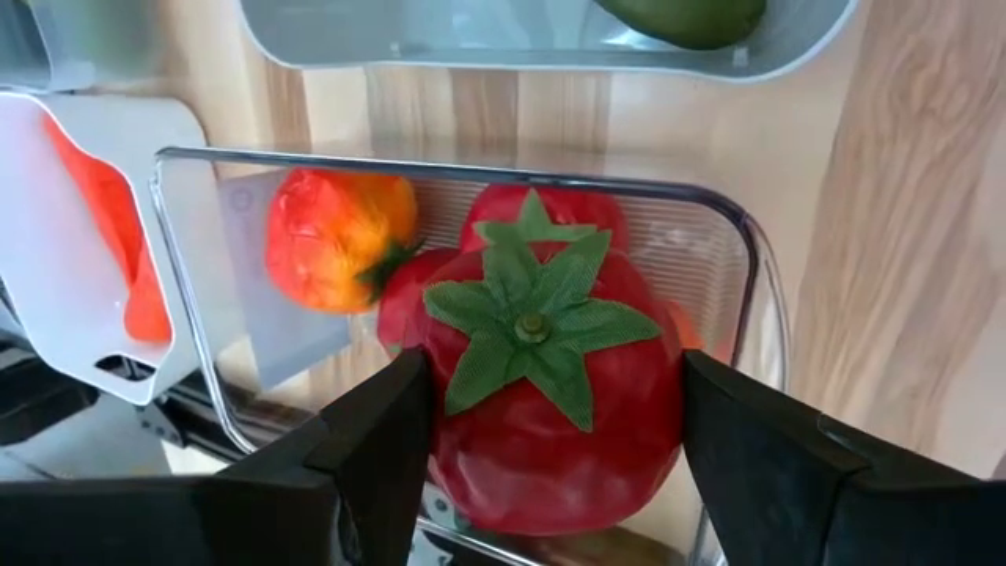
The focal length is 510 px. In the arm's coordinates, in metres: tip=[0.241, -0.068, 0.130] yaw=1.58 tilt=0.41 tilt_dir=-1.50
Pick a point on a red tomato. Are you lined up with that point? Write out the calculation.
Red tomato: at (574, 206)
Spot straight below the gripper: (555, 377)
Error right in the picture ≈ -0.021 m (measured parallel to the ground, though from here the point appears right of the landing spot)
Error up in the picture ≈ 0.019 m
Picture right, in the arm's axes = (cos(yaw), sin(yaw)) = (cos(1.58), sin(1.58)) = (-0.009, 1.000)
Picture up, in the arm's axes = (-sin(yaw), cos(yaw)) = (-1.000, -0.009)
Move = error right * picture right + error up * picture up = -0.021 * (-0.009, 1.000) + 0.019 * (-1.000, -0.009) = (-0.019, -0.021) m
New position = tip + move = (0.241, -0.068) + (-0.019, -0.021) = (0.222, -0.089) m
Length of the move = sqrt((-0.019)^2 + (-0.021)^2) = 0.028 m
Lined up (within 0.02 m)? 0.028 >= 0.02, so no
